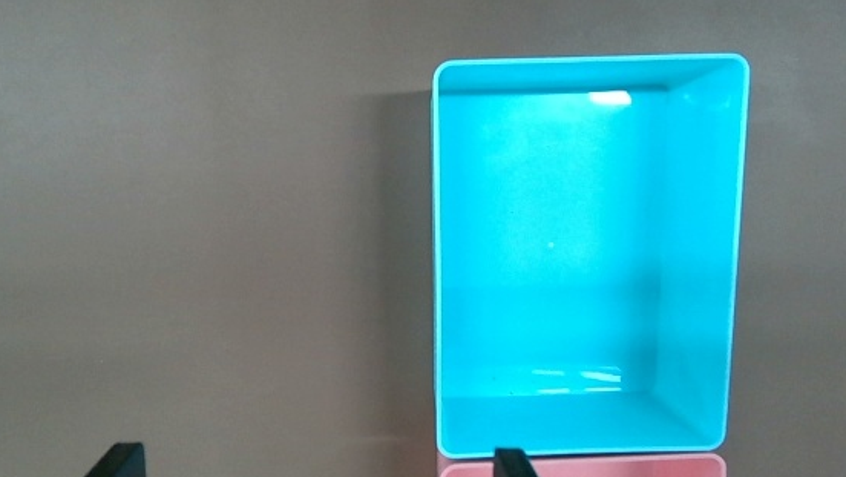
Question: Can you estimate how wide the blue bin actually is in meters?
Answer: 0.246

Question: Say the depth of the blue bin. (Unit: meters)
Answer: 0.557

